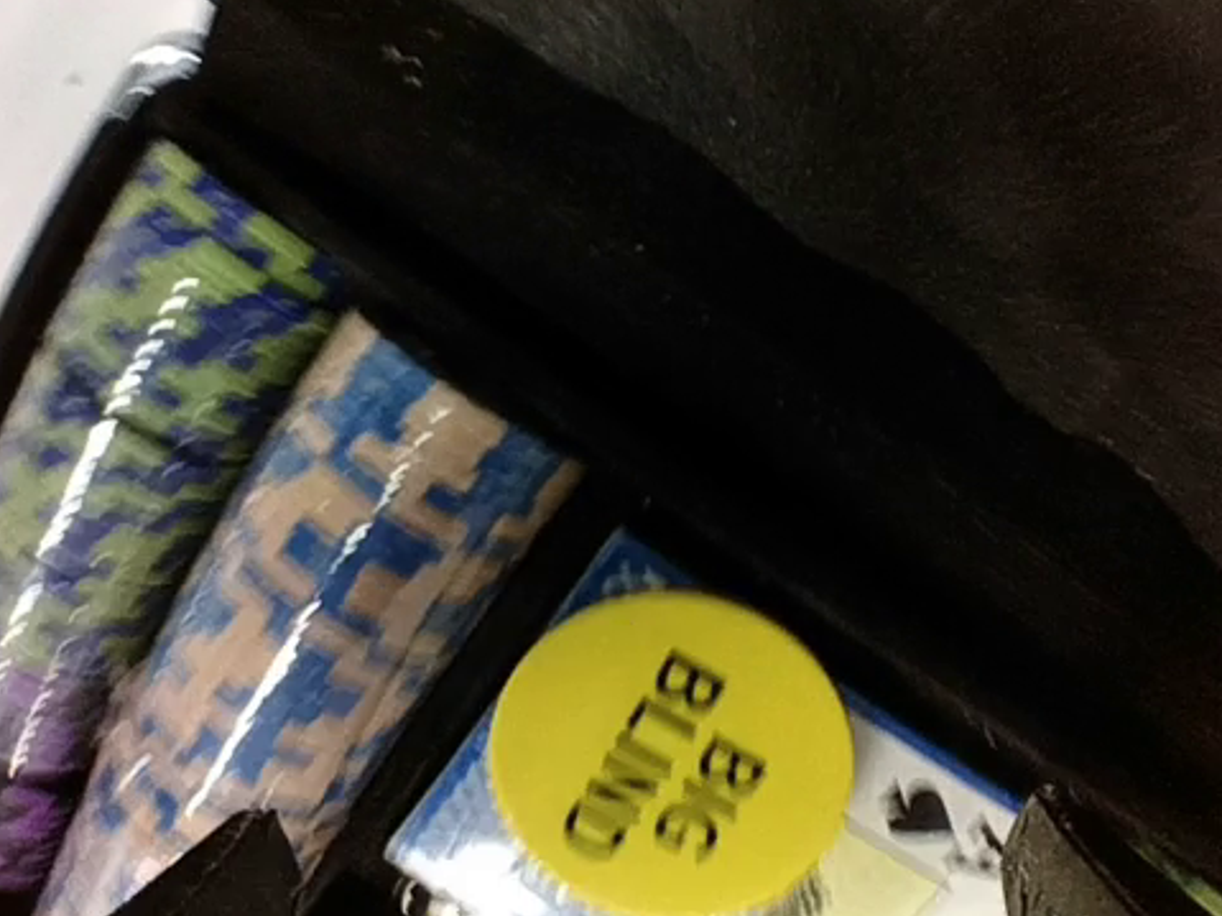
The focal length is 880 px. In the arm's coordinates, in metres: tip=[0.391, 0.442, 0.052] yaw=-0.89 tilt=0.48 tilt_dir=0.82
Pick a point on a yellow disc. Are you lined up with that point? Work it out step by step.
Yellow disc: pixel (667, 733)
Where the gripper would land: (657, 807)
Offset right in the image ≈ 0.001 m
Offset up in the image ≈ 0.011 m
Image right, in the arm's axes = (cos(yaw), sin(yaw)) = (cos(-0.89), sin(-0.89)) = (0.629, -0.777)
Image up, in the arm's axes = (-sin(yaw), cos(yaw)) = (0.777, 0.629)
Move = offset right × image right + offset up × image up = 0.001 × (0.629, -0.777) + 0.011 × (0.777, 0.629) = (0.009, 0.006) m
Goal = tip + move = (0.391, 0.442) + (0.009, 0.006) = (0.400, 0.448) m
Distance to move = √(0.009² + 0.006²) = 0.011 m
Lined up (within 0.02 m)? 0.011 < 0.02, so yes
